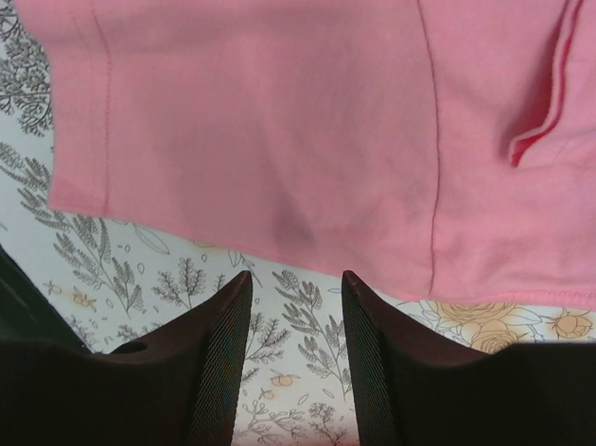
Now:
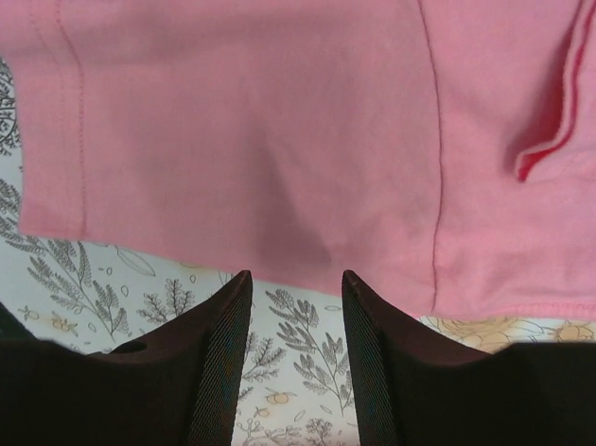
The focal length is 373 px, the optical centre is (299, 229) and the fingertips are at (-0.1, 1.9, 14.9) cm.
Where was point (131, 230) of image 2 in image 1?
[149, 208]
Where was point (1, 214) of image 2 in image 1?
[32, 192]
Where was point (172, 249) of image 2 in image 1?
[186, 229]
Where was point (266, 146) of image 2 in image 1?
[275, 131]
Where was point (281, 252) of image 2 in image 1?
[287, 233]
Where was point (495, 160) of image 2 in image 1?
[490, 146]
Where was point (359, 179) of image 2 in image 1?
[361, 163]
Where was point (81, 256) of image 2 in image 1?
[102, 233]
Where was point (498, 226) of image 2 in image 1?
[493, 211]
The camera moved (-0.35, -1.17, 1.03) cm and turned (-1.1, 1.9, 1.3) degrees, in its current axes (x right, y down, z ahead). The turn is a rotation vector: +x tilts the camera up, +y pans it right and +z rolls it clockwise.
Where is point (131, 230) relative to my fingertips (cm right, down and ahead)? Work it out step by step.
In image 1: (149, 208)
Lens distortion: small
With the camera's turn undone = (149, 208) rotated by (1.1, -1.9, -1.3) degrees = (134, 204)
Disparity in y = 204 - 230 = -26 px
Pixels from centre = 204 - 229 = -25 px
Depth = (focal length * move down - pixels from centre * move ahead) / disparity = (373 * (-1.17) - (-25) * 1.03) / (-26) = (-436.41 - (-25.75)) / (-26) = -410.66 / (-26) = 15.8 cm
Right of the camera = (x - centre x) * depth / focal length = (131 - 299) * 15.8 / 373 = -7.1 cm
Down from the camera = (y - centre y) * depth / focal length = (230 - 229) * 15.8 / 373 = 0.0 cm
From the fingertips = (right, down, depth) - fingertips = (-7.1, 0.0, 15.8) - (-0.1, 1.9, 14.9) = (-7.0, -1.9, 0.9) cm
If I closed now, would that point be between the fingertips? no
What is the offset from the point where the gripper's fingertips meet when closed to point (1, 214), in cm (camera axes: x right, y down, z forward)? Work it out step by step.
In image 1: (32, 192)
Lens distortion: small
With the camera's turn undone = (32, 192) rotated by (1.1, -1.9, -1.3) degrees = (11, 190)
Disparity in y = 190 - 214 = -24 px
Pixels from centre = 190 - 229 = -39 px
Depth = (focal length * move down - pixels from centre * move ahead) / disparity = (373 * (-1.17) - (-39) * 1.03) / (-24) = (-436.41 - (-40.17)) / (-24) = -396.24 / (-24) = 16.5 cm
Right of the camera ≈ -13.4 cm
Down from the camera ≈ -0.7 cm
From the fingertips = (right, down, depth) - fingertips = (-13.4, -0.7, 16.5) - (-0.1, 1.9, 14.9) = (-13.3, -2.6, 1.6) cm
If I closed now, would that point be between the fingertips? no
